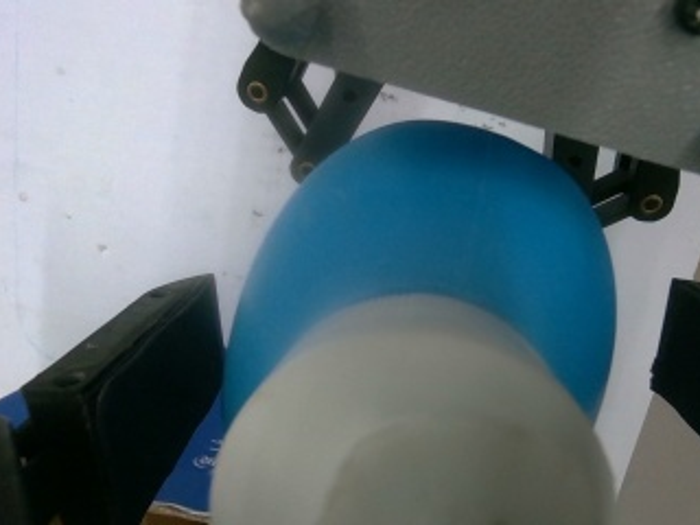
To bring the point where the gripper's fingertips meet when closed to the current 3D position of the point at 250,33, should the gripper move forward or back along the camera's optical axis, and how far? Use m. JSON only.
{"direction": "forward", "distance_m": 0.203}

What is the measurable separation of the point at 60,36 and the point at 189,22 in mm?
88

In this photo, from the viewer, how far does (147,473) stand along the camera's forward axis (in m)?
0.073

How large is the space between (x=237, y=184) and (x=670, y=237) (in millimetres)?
301

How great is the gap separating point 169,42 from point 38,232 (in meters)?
0.167

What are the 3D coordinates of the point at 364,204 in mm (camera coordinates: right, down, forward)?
(2, -9, 77)

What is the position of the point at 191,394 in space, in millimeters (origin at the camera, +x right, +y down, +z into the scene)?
(-28, 23, 86)

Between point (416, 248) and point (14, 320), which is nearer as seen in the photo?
point (416, 248)

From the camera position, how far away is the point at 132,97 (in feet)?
1.093

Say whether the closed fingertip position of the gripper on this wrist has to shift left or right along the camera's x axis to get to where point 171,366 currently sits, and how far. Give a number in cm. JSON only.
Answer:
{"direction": "left", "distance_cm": 4.8}

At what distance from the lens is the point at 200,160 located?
0.336 m

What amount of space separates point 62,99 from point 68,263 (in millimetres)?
115

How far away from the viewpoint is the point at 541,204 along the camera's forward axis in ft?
0.257

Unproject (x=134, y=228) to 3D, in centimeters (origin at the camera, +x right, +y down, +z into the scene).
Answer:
(-15.3, -2.4, 35.2)

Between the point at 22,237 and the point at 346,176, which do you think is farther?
the point at 22,237

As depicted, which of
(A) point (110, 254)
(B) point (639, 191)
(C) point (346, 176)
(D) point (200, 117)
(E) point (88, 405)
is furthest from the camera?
(A) point (110, 254)

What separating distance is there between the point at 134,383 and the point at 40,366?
381 millimetres

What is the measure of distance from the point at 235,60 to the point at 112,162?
113 millimetres

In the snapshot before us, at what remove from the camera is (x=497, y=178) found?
7.8 centimetres

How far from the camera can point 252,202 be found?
33.8 cm

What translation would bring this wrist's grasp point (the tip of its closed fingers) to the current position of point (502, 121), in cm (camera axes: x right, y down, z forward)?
(8.0, -10.0, 19.1)

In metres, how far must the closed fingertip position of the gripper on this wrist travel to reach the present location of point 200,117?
0.270

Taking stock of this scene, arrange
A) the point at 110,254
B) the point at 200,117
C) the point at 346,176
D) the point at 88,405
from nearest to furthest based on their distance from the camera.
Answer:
the point at 88,405, the point at 346,176, the point at 200,117, the point at 110,254

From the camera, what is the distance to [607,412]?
34.1cm

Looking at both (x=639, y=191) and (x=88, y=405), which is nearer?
(x=88, y=405)

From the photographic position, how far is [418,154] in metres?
0.080

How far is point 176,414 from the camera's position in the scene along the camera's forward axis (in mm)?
81
